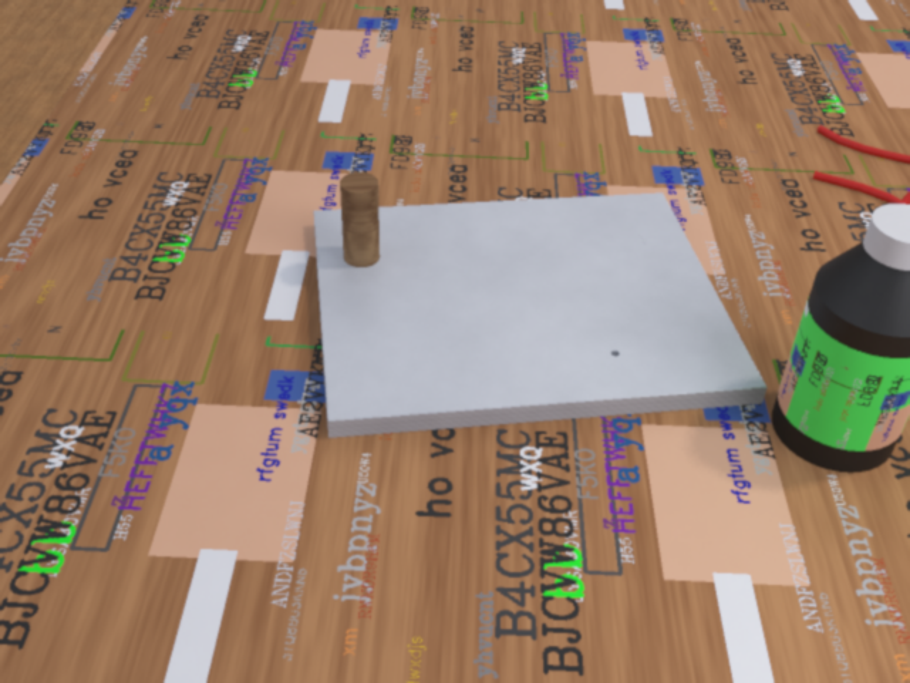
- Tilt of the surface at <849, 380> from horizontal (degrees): 90°
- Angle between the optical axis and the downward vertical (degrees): 49°
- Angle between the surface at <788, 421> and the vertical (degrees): 1°
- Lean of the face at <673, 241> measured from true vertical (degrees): 90°
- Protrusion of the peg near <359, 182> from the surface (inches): 2 in
